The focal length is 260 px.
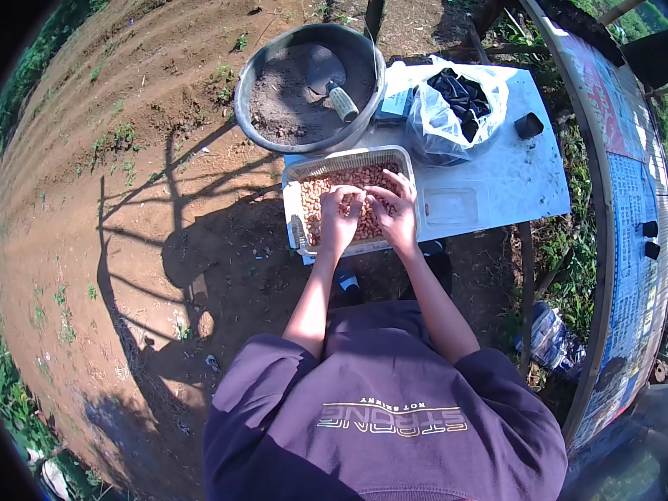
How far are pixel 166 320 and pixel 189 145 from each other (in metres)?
1.019

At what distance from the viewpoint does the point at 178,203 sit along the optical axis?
45.43 inches

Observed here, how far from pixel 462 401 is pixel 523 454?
0.102 meters

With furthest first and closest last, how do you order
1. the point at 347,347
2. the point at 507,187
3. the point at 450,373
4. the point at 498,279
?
the point at 498,279 → the point at 507,187 → the point at 347,347 → the point at 450,373

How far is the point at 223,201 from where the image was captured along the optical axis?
1.188 m

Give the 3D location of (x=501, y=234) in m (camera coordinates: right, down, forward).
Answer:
(0.883, -0.092, 1.154)

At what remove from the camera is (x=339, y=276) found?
1289 millimetres

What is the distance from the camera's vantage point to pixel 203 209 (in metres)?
1.189

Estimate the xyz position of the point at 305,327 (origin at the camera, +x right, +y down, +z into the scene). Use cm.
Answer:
(-4.8, 12.6, 41.1)

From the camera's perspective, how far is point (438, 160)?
49.4cm

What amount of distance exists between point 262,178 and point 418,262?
0.993 m

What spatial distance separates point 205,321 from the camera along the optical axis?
1196 millimetres

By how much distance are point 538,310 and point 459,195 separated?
1.010 m

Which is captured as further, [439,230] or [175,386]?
[175,386]

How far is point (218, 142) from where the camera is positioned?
50.99 inches

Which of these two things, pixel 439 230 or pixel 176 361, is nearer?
pixel 439 230

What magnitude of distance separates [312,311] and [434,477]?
31.7 centimetres

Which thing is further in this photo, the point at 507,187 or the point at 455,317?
the point at 507,187

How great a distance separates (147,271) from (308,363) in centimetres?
135.5

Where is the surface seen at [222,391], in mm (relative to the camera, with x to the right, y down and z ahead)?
(-142, 170, 260)

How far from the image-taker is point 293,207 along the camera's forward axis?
0.583m

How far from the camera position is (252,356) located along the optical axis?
32.6 centimetres

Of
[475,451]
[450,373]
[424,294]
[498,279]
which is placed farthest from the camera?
[498,279]
